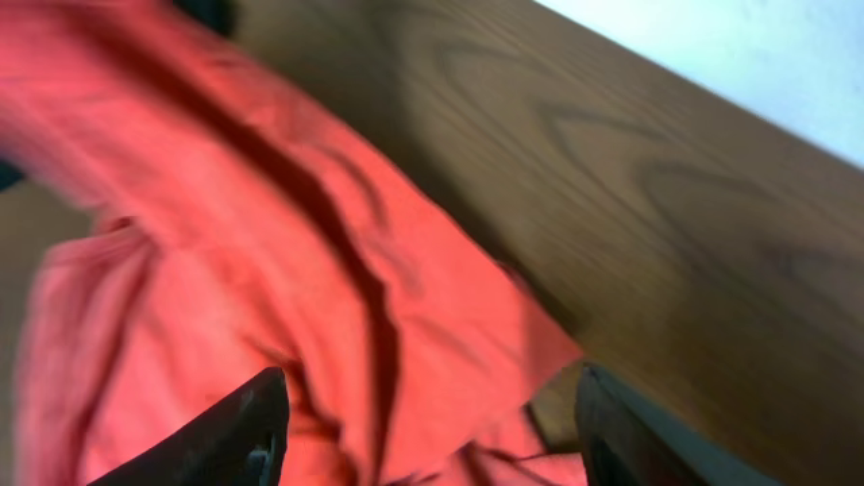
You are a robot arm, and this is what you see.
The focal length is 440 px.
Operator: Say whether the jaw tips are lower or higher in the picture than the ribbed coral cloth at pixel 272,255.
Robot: lower
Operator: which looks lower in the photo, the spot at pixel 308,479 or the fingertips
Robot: the spot at pixel 308,479
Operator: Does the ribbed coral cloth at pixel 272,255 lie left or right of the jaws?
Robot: left
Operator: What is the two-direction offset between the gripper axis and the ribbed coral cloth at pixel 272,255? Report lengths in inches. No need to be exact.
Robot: left: 4 and down: 2
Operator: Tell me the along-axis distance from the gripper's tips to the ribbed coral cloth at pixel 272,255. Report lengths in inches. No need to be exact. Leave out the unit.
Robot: 6
